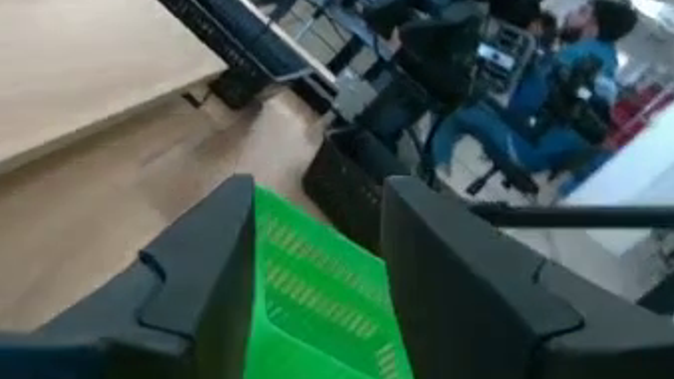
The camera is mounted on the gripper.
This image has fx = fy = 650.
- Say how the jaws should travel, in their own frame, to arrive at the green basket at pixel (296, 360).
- Right: 0.1 cm; down: 16.2 cm; forward: 14.3 cm
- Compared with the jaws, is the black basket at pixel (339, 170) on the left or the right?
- Right
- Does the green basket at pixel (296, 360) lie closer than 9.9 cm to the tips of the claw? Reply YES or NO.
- NO
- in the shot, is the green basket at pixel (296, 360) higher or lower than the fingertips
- Lower
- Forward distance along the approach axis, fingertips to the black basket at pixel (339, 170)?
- 40.0 cm
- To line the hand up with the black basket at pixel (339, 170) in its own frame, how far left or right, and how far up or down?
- Right: 4.6 cm; down: 19.3 cm
